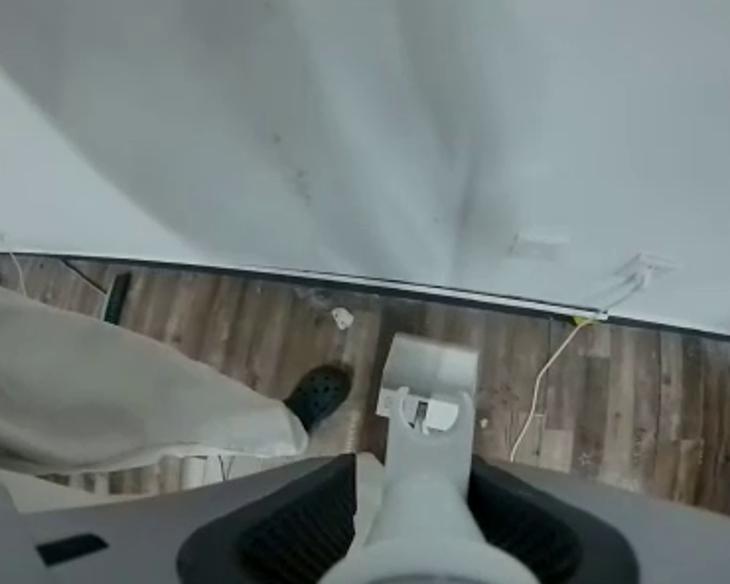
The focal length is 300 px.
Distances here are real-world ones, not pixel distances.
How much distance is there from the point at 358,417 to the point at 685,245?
82.1 cm

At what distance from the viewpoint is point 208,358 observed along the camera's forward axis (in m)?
0.926

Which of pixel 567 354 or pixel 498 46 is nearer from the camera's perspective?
pixel 498 46

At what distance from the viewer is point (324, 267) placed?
0.769 meters

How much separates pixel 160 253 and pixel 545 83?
1096 millimetres

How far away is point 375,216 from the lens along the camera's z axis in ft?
1.639

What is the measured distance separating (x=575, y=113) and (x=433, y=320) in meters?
0.636

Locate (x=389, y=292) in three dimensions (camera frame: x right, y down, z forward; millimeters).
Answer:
(67, 3, 819)

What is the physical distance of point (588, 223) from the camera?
1.180 ft

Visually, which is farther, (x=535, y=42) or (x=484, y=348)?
(x=484, y=348)

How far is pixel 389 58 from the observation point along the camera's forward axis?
0.236m

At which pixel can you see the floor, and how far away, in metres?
(669, 395), 0.579 metres

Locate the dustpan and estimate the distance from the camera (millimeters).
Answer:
(425, 387), 738 millimeters

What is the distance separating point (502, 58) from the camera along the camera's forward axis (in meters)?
0.204

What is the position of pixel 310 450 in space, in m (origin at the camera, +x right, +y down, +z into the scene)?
(-0.161, 0.438, 0.771)

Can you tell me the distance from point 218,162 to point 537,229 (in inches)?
20.23

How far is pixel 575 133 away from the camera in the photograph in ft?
0.799

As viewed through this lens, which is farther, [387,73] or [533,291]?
[533,291]

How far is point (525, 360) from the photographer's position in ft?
2.359
